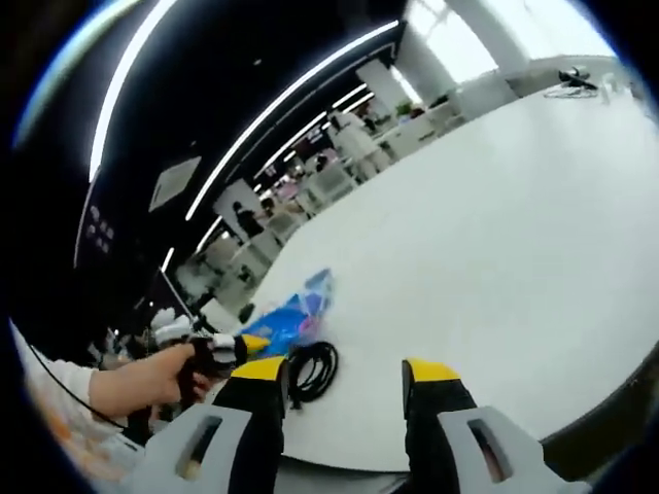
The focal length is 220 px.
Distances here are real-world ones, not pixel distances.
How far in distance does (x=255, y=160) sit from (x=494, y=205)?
20.193ft

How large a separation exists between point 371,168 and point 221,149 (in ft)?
10.119

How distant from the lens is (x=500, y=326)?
183 mm

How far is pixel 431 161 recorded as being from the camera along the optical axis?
0.740m

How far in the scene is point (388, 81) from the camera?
14.264ft

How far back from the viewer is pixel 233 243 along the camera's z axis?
16.700 feet

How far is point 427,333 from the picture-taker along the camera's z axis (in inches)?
9.84

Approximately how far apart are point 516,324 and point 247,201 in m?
5.930

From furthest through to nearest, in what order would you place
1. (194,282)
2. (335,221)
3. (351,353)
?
1. (194,282)
2. (335,221)
3. (351,353)

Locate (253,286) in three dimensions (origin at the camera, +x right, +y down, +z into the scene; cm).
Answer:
(-179.8, 61.3, 428.1)

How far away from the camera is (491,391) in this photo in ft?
0.458

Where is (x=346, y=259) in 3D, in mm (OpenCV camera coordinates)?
(17, 7, 575)

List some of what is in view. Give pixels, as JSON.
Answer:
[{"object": "black cable coil", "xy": [312, 371]}]

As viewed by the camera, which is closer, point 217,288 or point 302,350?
point 302,350

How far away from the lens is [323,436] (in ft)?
0.694

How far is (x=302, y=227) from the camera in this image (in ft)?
4.603

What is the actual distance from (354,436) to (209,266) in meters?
5.722

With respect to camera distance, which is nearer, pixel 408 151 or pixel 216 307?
pixel 216 307
